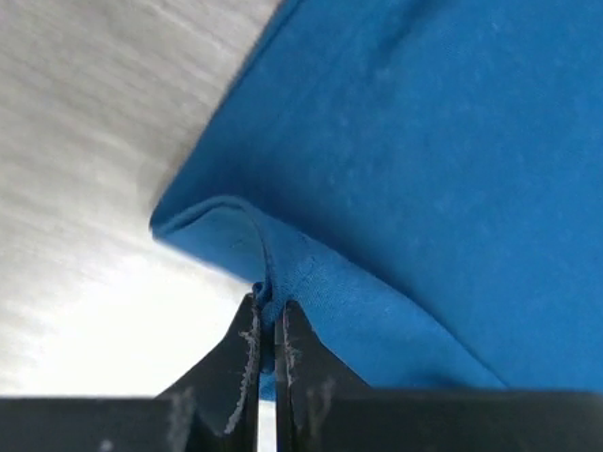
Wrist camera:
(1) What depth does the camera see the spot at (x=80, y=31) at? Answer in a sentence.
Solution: The camera is 178 millimeters from the spot at (x=80, y=31).
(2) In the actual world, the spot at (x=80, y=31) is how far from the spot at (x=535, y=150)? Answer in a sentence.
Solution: They're about 204 millimeters apart.
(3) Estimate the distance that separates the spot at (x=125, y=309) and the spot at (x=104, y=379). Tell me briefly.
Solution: Approximately 34 millimeters.
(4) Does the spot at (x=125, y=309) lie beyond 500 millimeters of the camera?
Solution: no
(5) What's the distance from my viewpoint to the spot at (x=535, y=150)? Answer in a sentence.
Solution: The spot at (x=535, y=150) sits about 258 millimeters away.
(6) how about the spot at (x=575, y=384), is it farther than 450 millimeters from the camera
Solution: no
